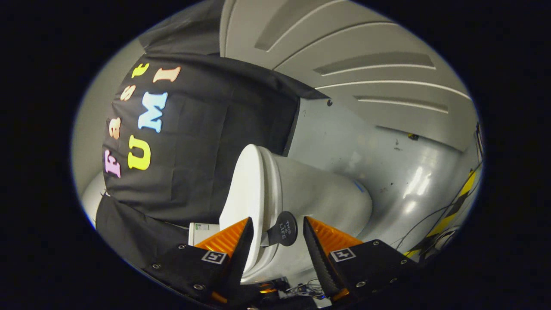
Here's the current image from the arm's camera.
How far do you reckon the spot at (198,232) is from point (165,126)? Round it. 85 cm
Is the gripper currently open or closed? The gripper is open.
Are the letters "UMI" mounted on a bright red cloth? No, the cloth is black.
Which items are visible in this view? Gripper fingers, a white rounded object, dark cloth, colourful letters, cables, striped tape
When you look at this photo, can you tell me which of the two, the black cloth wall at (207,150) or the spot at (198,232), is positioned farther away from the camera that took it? The black cloth wall
